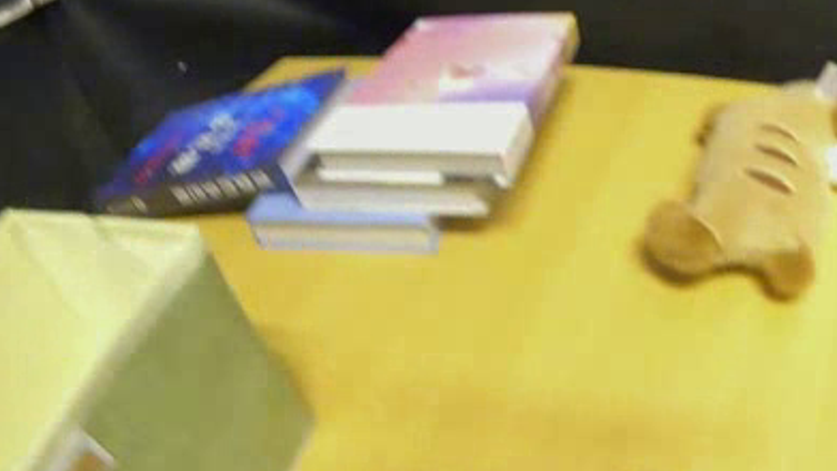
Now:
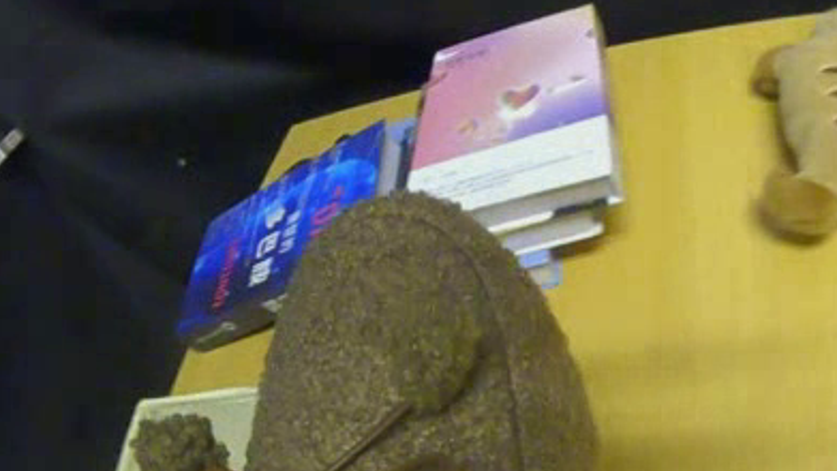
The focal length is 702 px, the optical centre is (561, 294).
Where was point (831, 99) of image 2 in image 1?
[751, 151]
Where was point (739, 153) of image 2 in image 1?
[652, 187]
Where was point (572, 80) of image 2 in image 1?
[517, 71]
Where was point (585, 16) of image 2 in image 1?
[562, 23]
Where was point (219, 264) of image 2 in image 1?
[158, 149]
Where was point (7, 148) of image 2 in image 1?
[36, 0]
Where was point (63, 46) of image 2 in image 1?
out of view
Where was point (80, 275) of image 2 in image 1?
[43, 144]
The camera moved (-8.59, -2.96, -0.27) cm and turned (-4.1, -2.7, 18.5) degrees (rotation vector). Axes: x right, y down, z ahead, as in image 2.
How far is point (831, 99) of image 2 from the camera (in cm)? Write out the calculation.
Match in image 1: (751, 151)
Lens distortion: too large to triangulate
Depth ≈ 46.0 cm
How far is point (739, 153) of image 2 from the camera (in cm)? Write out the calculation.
Match in image 1: (652, 187)
Lens distortion: too large to triangulate
Depth ≈ 55.2 cm
